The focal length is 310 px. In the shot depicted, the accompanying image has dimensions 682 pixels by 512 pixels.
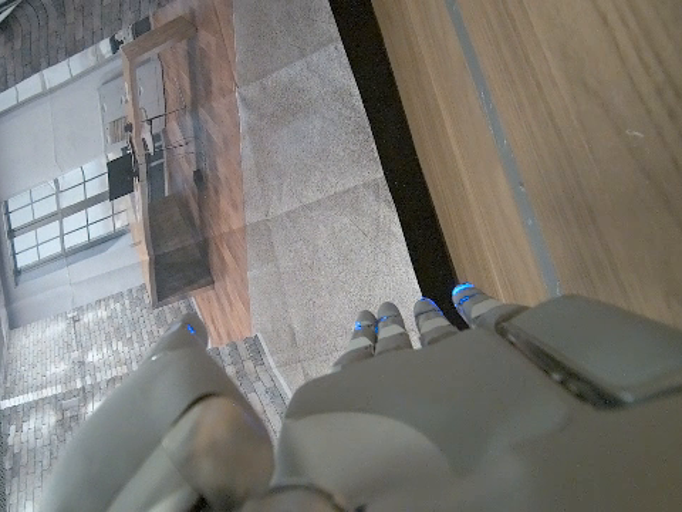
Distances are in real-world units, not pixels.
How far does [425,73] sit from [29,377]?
0.804 metres

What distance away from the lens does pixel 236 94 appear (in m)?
0.557

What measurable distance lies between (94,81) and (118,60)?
0.066 metres

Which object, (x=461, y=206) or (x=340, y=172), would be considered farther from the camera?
(x=340, y=172)

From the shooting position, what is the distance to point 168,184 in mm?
546

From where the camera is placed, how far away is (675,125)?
0.442ft

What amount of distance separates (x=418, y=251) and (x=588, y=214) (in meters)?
0.310

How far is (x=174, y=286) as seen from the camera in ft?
1.679

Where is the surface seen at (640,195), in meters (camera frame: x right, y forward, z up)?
(0.130, 0.156, 0.024)

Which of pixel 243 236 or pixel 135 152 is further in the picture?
pixel 135 152

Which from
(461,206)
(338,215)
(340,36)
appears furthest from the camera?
(340,36)

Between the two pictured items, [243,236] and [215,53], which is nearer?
[243,236]

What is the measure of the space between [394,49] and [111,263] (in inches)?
23.04

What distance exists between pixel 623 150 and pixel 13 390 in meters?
0.871

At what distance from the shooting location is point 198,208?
0.531 m

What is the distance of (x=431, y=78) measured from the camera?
385 mm

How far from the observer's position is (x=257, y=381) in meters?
0.467

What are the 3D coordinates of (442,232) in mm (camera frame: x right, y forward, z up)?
(150, 499, 31)

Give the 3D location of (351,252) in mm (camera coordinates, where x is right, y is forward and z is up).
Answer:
(14, 485, 4)

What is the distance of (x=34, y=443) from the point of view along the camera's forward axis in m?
0.495

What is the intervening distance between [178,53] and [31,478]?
76.6cm

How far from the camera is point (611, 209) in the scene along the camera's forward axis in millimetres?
173

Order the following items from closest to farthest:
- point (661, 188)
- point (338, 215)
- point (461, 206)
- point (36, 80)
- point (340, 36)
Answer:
point (661, 188), point (461, 206), point (338, 215), point (340, 36), point (36, 80)
